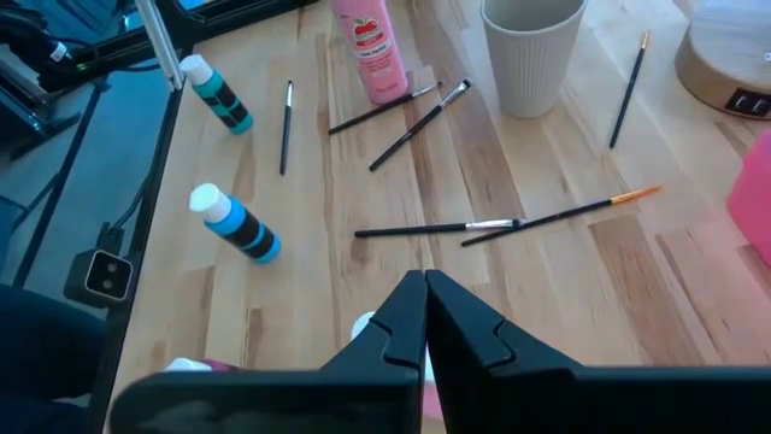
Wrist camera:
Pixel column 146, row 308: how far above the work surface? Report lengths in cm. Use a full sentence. Relative to the work surface, the height of pixel column 146, row 308 is 0.0 cm.
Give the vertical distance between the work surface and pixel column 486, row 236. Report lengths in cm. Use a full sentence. Pixel column 486, row 236 is 0.0 cm above the work surface.
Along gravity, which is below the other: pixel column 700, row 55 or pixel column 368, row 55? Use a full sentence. Of pixel column 700, row 55 and pixel column 368, row 55, pixel column 700, row 55 is lower.
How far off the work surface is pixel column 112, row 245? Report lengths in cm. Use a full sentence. Measured up from the work surface, pixel column 112, row 245 is at 3.0 cm.
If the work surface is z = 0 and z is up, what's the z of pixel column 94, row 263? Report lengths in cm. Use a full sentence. Measured up from the work surface, pixel column 94, row 263 is at 5.1 cm.
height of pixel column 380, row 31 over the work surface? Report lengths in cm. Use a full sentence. Measured up from the work surface, pixel column 380, row 31 is at 8.9 cm.
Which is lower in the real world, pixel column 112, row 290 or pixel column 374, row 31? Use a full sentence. The one that's lower is pixel column 112, row 290.
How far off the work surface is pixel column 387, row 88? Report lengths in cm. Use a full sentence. Relative to the work surface, the height of pixel column 387, row 88 is 2.2 cm.
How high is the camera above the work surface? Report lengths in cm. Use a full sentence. The lens's height over the work surface is 31.7 cm.
